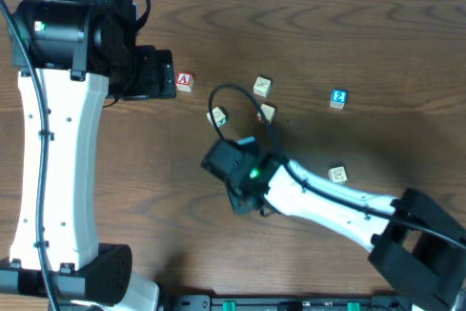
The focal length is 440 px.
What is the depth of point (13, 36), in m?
0.376
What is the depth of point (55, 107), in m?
0.379
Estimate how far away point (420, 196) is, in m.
0.457
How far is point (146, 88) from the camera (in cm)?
56.0
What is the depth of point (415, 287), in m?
0.442
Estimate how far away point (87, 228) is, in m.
0.416
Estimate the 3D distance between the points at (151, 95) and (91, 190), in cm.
17.6
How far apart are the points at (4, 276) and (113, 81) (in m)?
0.222
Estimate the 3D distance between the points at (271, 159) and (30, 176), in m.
0.306
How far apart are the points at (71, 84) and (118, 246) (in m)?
0.189
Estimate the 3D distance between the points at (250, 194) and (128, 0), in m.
0.283
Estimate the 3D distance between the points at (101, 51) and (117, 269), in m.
0.228
